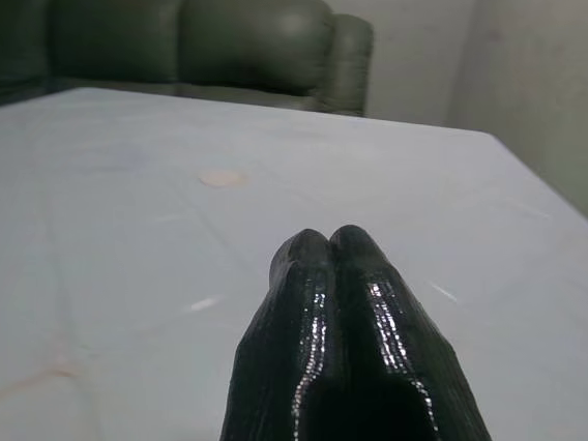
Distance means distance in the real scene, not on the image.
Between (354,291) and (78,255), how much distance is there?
0.846 feet

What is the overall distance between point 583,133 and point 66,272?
952 millimetres

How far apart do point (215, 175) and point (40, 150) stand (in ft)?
0.655

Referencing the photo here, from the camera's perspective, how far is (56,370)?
191 millimetres

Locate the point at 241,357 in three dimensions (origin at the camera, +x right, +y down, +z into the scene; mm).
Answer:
(-8, 21, 66)

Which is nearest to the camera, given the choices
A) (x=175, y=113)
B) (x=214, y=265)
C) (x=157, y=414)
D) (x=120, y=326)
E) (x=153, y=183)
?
(x=157, y=414)

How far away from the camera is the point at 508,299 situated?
280 millimetres

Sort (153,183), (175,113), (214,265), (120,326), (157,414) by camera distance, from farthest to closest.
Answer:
(175,113), (153,183), (214,265), (120,326), (157,414)

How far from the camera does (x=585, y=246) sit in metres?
0.366

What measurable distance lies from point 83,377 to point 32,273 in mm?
99

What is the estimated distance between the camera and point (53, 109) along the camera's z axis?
31.60 inches

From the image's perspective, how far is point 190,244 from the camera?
0.304m

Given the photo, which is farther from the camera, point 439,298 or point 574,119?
point 574,119

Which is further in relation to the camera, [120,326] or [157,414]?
[120,326]

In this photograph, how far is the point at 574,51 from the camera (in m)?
0.910

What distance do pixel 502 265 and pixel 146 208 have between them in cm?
28.6

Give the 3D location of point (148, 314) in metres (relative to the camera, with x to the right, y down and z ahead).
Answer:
(-0.080, 0.052, 0.232)

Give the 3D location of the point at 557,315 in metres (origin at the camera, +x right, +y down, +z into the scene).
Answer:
(0.168, 0.060, 0.269)

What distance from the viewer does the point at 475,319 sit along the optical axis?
25.6 centimetres

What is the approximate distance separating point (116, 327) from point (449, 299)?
0.201 m

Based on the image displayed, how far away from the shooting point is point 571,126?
34.67 inches

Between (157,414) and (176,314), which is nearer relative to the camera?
(157,414)

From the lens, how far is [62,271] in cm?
25.9
